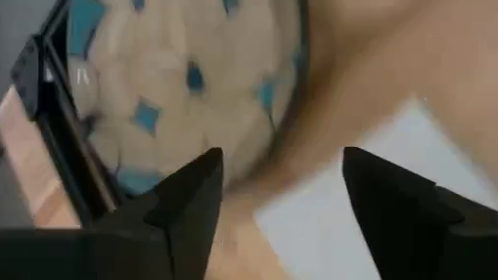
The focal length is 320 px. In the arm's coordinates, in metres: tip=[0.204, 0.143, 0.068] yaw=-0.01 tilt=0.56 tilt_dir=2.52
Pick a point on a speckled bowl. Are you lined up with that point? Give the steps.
Speckled bowl: pixel (175, 56)
Where the gripper would land: (338, 135)
Error right in the image ≈ -0.124 m
Error up in the image ≈ 0.053 m
Image right, in the arm's axes = (cos(yaw), sin(yaw)) = (cos(-0.01), sin(-0.01)) = (1.000, -0.010)
Image up, in the arm's axes = (-sin(yaw), cos(yaw)) = (0.010, 1.000)
Move = error right * image right + error up * image up = -0.124 * (1.000, -0.010) + 0.053 * (0.010, 1.000) = (-0.123, 0.054) m
Goal = tip + move = (0.204, 0.143) + (-0.123, 0.054) = (0.081, 0.197) m
Distance to move = sqrt((-0.123)^2 + 0.054^2) = 0.134 m
Lined up (within 0.02 m)? 0.134 >= 0.02, so no
